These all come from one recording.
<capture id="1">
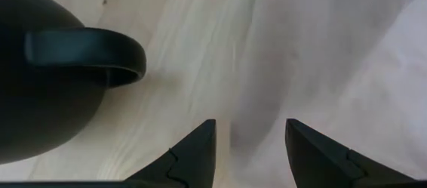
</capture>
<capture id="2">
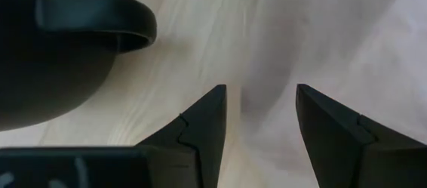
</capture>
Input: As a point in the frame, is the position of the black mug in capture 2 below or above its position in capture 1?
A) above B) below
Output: A
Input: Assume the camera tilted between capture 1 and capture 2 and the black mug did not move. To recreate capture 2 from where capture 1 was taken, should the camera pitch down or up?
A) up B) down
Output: B
